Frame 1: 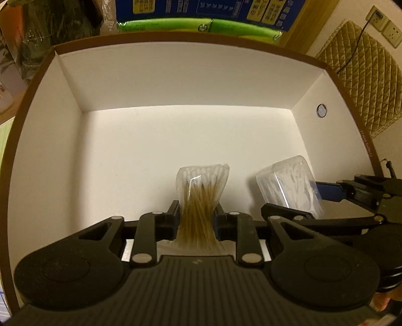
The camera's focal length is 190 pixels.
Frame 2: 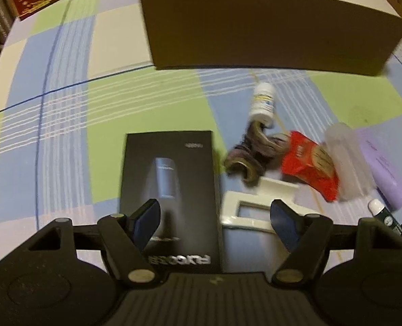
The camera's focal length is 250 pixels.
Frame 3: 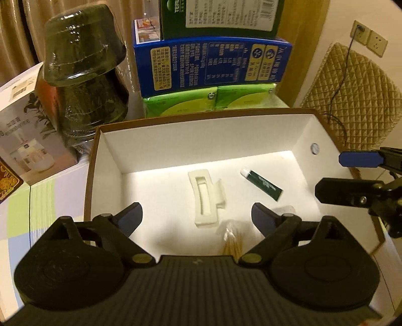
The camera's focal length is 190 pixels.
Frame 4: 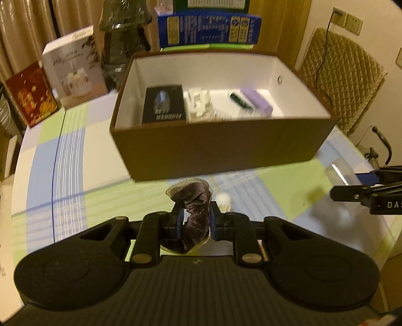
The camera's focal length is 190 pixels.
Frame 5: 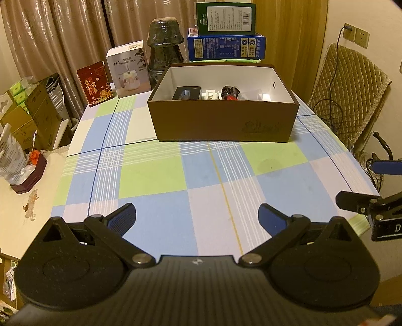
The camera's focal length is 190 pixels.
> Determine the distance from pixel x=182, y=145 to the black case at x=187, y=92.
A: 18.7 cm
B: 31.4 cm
A
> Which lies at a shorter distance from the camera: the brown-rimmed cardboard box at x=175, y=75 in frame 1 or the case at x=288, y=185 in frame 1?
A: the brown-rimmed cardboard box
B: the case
B
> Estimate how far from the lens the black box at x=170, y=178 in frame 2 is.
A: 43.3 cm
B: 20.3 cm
B
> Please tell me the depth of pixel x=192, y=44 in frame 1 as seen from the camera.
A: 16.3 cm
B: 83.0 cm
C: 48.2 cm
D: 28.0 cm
A
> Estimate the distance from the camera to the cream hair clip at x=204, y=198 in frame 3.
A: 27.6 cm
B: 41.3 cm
A
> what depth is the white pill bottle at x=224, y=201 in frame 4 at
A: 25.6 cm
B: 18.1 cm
A
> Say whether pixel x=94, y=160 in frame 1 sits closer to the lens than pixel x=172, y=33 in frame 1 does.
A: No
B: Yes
A
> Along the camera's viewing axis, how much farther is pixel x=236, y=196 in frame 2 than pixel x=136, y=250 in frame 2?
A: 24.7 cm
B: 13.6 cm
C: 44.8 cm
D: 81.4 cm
B
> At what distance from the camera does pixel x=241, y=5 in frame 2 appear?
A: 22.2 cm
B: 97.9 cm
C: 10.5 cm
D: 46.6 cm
A
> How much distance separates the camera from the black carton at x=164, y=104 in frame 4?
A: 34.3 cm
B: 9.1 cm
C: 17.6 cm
A
